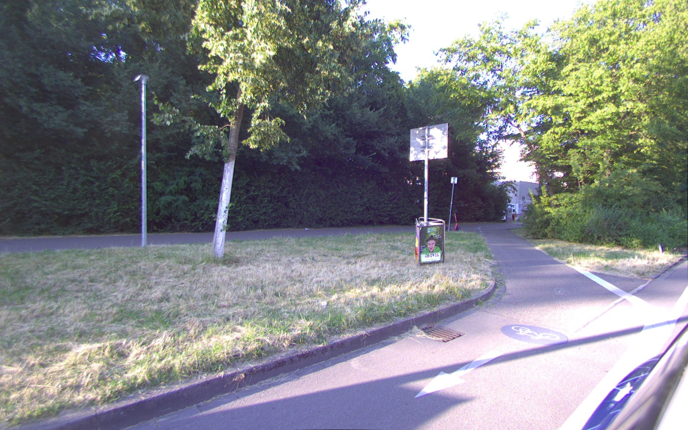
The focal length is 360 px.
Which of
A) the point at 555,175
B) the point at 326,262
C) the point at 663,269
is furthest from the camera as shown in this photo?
the point at 555,175

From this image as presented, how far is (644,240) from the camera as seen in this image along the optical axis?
1274 centimetres

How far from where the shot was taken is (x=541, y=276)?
25.6 feet

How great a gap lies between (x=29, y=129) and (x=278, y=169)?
10047 mm

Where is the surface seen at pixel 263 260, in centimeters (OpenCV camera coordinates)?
(-171, 107, 803)

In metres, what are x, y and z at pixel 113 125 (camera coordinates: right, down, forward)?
(-9.12, -3.31, 14.34)

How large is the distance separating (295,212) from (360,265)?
11526mm

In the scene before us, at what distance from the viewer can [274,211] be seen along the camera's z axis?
1809cm

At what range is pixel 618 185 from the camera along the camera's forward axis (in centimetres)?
1480

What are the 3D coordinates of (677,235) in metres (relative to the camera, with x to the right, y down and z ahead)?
(12.26, 0.87, 12.91)

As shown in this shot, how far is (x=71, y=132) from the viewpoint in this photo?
11.6m

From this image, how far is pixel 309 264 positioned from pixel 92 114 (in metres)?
9.47

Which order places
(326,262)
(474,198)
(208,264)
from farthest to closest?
(474,198), (326,262), (208,264)

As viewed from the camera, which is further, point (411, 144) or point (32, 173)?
point (32, 173)

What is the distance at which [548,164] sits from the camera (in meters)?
18.7

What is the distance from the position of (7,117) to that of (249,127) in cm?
1351

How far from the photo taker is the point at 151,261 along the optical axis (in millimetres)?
6969

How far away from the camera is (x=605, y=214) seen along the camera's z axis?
13585mm

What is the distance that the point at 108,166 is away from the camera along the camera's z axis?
13.2 m

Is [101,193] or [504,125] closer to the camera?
[101,193]

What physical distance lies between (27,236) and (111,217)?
2429mm

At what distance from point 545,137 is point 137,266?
17227 millimetres

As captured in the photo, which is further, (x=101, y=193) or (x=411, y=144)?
(x=101, y=193)
